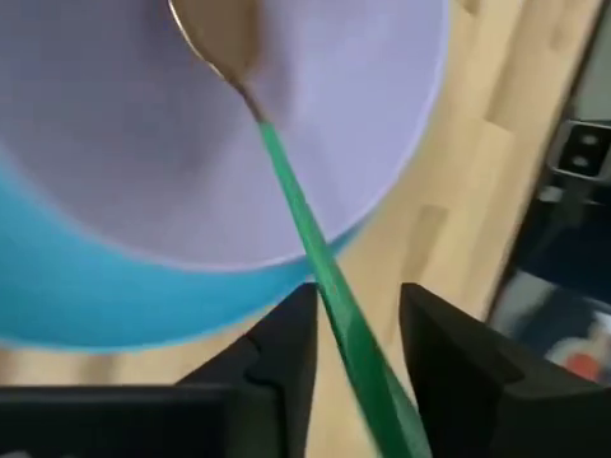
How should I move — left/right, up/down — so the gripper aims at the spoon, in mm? left by 50, then up by 76
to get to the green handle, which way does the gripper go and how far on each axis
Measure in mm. right by 1, then down by 3, then back by 33
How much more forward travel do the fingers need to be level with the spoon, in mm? 67
